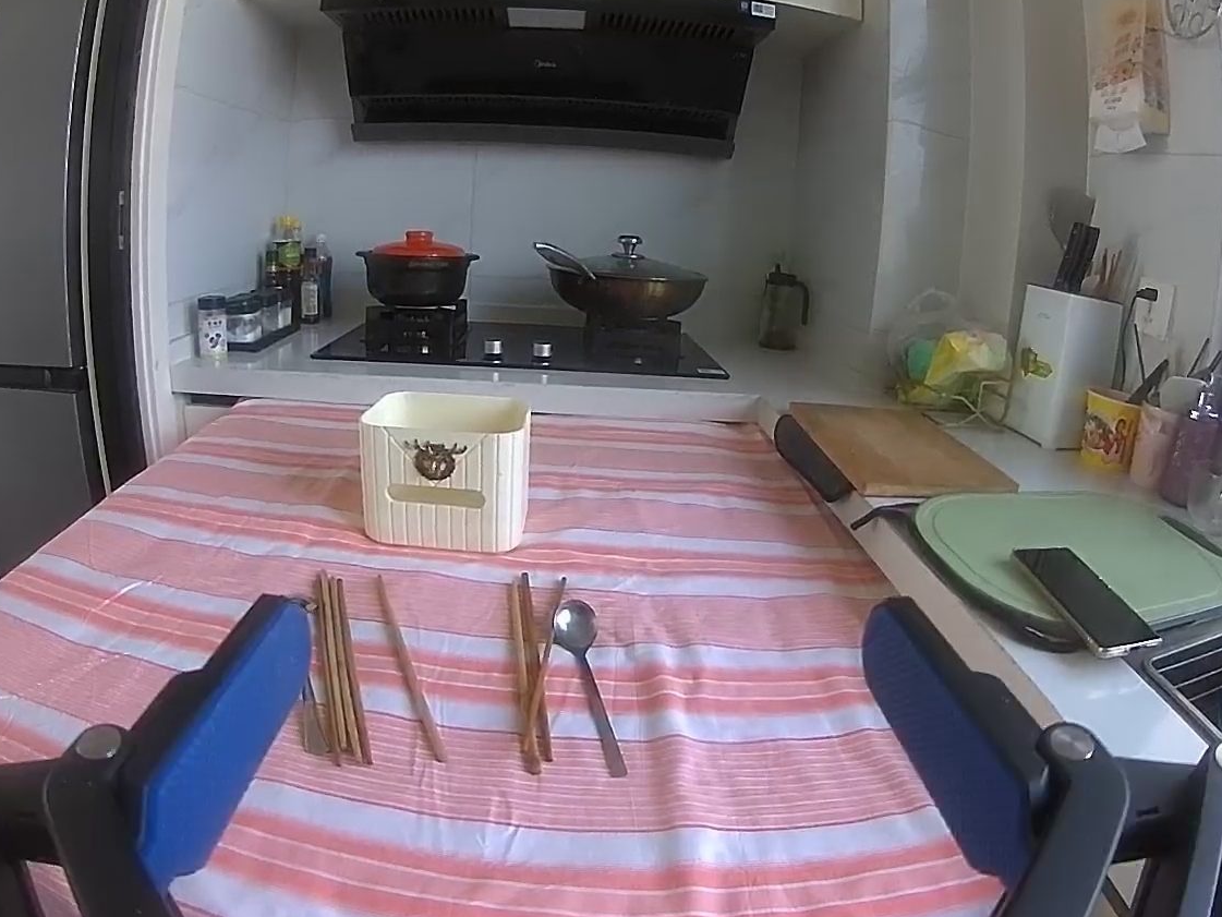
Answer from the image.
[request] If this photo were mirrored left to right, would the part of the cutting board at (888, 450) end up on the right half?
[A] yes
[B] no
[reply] [B]
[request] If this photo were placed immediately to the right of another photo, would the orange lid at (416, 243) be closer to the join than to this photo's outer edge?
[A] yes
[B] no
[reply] [A]
